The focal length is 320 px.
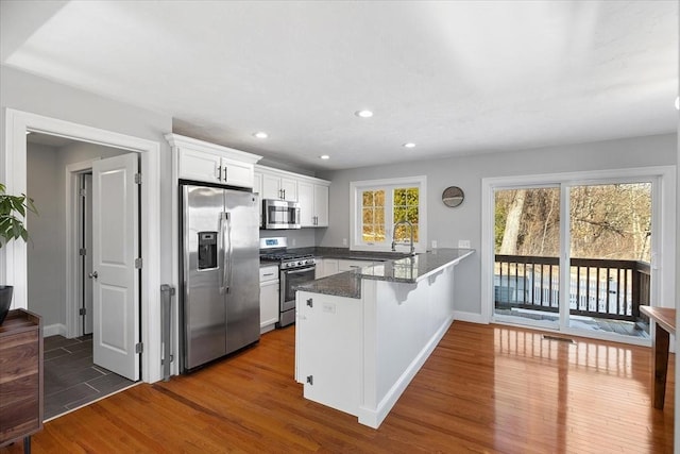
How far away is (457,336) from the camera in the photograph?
13.0 ft

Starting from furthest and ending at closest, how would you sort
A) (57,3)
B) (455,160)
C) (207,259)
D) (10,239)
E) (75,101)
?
(455,160), (207,259), (75,101), (10,239), (57,3)

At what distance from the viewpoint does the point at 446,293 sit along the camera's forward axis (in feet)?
13.7

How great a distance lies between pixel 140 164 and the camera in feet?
9.16

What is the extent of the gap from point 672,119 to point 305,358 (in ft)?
13.0

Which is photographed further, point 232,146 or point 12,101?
point 232,146

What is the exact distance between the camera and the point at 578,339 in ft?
12.7

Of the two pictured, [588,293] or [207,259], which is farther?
[588,293]

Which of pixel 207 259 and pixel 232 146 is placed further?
pixel 232 146

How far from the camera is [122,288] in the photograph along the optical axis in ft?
9.39

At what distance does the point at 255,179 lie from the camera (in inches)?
167

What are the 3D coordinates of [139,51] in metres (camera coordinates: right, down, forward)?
(-1.15, -1.00, 1.85)

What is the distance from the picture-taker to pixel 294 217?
482 cm

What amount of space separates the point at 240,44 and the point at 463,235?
12.5ft

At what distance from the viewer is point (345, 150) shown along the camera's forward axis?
428 centimetres

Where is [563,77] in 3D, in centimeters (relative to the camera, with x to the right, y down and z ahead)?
(149, -100, 216)

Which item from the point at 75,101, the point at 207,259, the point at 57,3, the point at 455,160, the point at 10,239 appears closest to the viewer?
the point at 57,3

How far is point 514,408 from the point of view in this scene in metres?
2.41

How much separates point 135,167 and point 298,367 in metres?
2.16

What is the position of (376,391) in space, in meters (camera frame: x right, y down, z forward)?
(0.25, 1.13, 2.21)

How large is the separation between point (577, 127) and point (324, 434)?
3625mm

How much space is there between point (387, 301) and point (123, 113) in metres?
2.55

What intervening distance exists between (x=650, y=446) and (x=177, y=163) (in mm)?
3988
